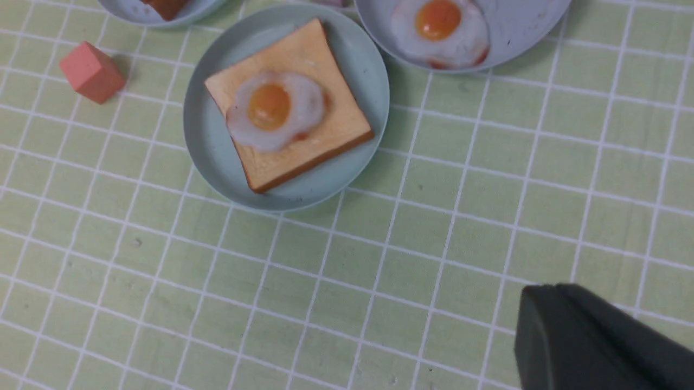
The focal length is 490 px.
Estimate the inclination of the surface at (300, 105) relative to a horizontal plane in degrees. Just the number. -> 3
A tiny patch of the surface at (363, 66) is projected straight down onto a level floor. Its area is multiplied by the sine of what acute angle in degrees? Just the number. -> 67
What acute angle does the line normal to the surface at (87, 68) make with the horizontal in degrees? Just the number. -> 87
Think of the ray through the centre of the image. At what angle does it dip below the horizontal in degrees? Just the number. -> 72
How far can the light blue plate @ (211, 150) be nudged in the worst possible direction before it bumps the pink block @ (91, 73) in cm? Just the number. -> 8.1
